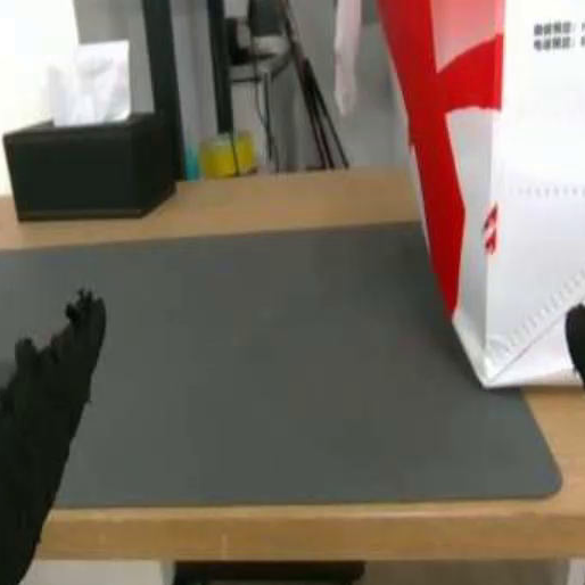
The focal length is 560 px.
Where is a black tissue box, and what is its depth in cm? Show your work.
Position in the image: (112, 169)
Endpoints: (10, 176), (173, 162)
Size in pixels = √((173 − 10)² + (176 − 162)²) = 164 px
True size ≈ 22.8 cm
Distance = focal length × true size ÷ size in pixels = 560 × 22.8 ÷ 164 = 77.9 cm
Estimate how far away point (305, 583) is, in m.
1.33
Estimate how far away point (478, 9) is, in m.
0.32
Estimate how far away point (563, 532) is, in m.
0.29
